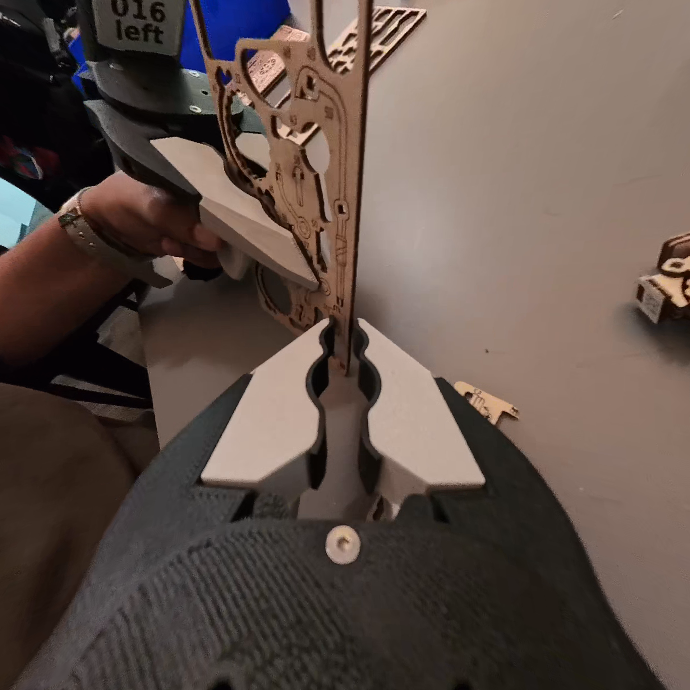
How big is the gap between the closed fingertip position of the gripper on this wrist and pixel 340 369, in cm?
3.5

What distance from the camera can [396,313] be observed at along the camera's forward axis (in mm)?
178

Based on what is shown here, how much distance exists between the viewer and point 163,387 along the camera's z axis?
246mm

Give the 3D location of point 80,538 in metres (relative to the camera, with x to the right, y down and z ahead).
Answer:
(-0.170, 0.125, 0.186)

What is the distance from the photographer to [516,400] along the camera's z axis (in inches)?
5.36

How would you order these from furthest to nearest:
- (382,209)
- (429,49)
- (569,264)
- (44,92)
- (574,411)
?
(44,92)
(429,49)
(382,209)
(569,264)
(574,411)

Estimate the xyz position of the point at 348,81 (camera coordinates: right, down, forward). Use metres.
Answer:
(0.001, -0.073, 0.080)

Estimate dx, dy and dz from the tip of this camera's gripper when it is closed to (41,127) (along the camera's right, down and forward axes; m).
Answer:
(-0.717, -0.501, 0.532)

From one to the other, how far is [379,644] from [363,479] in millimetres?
40

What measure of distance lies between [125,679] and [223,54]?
557 millimetres

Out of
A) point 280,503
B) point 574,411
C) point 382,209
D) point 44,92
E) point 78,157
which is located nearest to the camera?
point 280,503

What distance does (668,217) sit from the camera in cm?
13.5

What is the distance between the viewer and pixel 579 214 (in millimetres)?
152

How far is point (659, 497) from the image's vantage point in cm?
10.7

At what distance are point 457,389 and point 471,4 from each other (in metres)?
0.327

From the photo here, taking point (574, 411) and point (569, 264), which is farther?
point (569, 264)

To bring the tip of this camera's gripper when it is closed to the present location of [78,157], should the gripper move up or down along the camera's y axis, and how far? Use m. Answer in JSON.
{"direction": "up", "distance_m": 0.459}

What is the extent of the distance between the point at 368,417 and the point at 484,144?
0.208m

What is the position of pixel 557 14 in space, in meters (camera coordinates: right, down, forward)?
(0.148, -0.230, 0.201)

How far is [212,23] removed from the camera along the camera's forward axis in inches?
13.93

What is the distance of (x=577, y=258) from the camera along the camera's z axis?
0.145 m

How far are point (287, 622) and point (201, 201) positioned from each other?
14.9 centimetres

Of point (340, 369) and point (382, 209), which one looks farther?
point (382, 209)

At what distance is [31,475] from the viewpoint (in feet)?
0.632

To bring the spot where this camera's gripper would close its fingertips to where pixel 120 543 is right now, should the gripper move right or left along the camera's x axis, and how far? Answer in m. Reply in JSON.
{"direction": "left", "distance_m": 0.041}

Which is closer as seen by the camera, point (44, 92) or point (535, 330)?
point (535, 330)

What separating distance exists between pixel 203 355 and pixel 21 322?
176 millimetres
